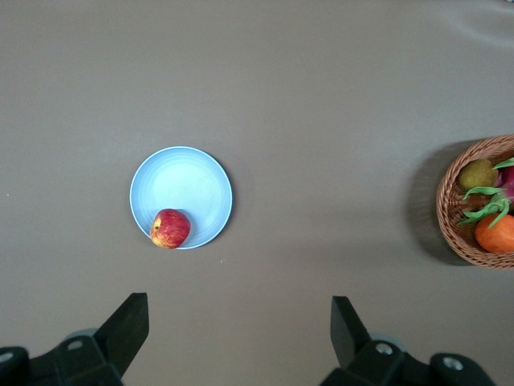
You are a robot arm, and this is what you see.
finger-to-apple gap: 430 mm
